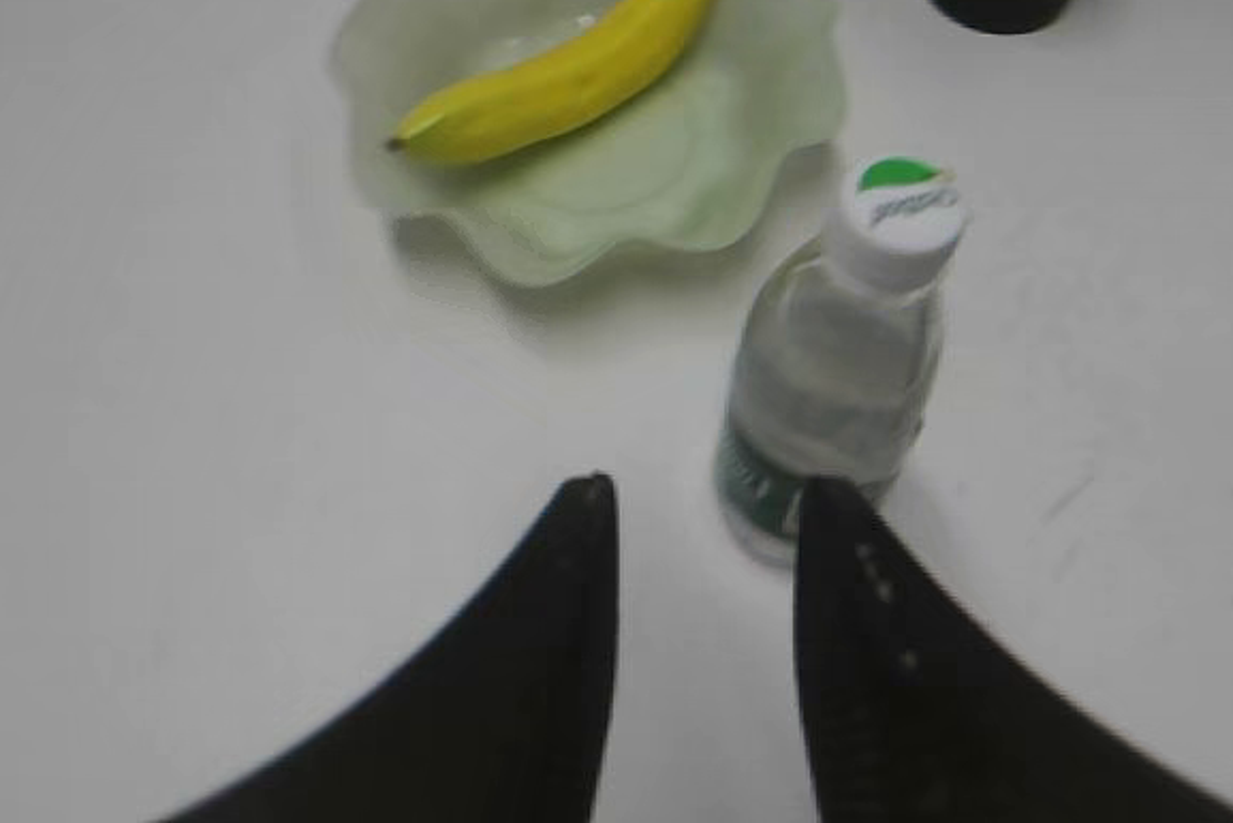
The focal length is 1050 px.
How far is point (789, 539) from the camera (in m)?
0.34
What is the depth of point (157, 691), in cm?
33.8
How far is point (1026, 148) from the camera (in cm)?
48.4
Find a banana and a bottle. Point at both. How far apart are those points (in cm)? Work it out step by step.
Banana: at (492, 116), depth ≈ 42.9 cm
Bottle: at (838, 353), depth ≈ 27.4 cm
Gap across the image ≈ 14.6 cm
Depth gap = 42.9 - 27.4 = 15.5 cm
Straight-line distance = sqrt(gap across the image^2 + depth gap^2) = sqrt(14.6^2 + 15.5^2) = 21.3 cm
